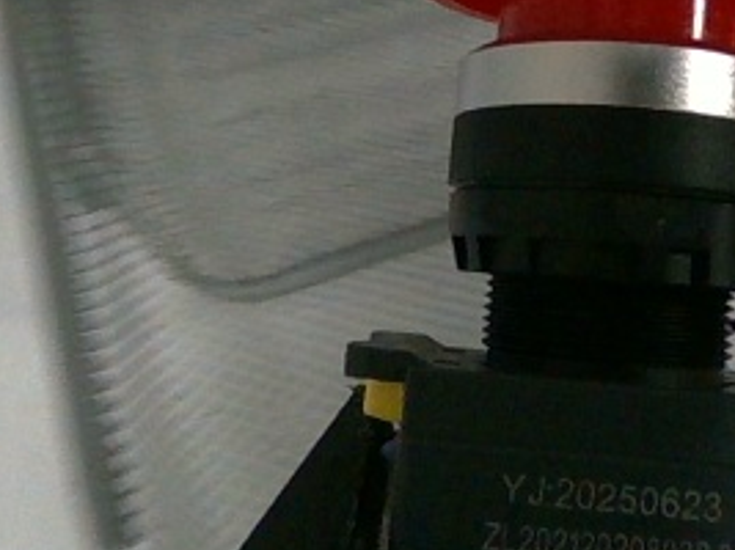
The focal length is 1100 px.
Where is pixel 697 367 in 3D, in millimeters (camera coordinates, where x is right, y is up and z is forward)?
(25, -7, 82)

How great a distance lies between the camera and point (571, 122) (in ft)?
0.262

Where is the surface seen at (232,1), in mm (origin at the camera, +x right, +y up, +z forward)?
(-45, 91, 365)

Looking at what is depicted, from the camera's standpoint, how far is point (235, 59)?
13.88 inches

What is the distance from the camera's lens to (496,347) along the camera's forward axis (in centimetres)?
8.5

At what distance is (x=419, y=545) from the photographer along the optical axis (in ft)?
0.251

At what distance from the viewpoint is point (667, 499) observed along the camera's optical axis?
74 millimetres

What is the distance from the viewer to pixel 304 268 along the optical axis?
31.1 cm

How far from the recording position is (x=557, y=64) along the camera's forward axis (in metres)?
0.081

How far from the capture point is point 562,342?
8.1 centimetres

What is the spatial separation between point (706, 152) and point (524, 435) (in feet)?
0.080

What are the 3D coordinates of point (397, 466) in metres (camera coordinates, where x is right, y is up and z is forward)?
(0.002, -0.013, 0.078)

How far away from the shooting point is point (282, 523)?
0.080m
